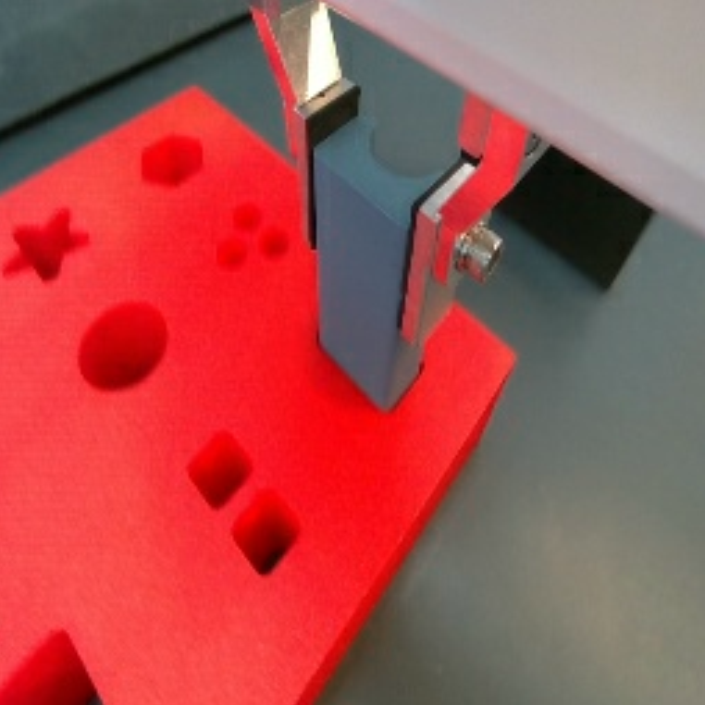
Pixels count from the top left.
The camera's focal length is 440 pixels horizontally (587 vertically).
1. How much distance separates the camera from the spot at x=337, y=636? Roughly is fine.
13 cm
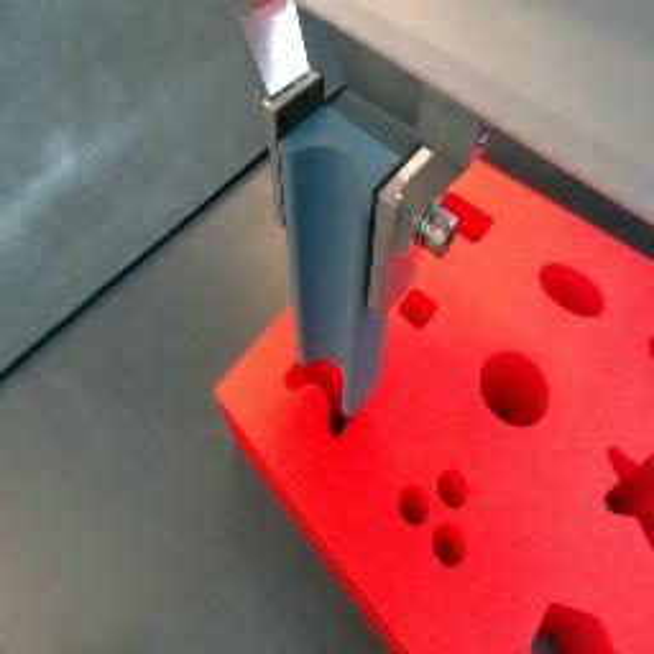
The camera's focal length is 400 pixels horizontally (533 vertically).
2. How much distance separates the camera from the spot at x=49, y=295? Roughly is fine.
31 cm
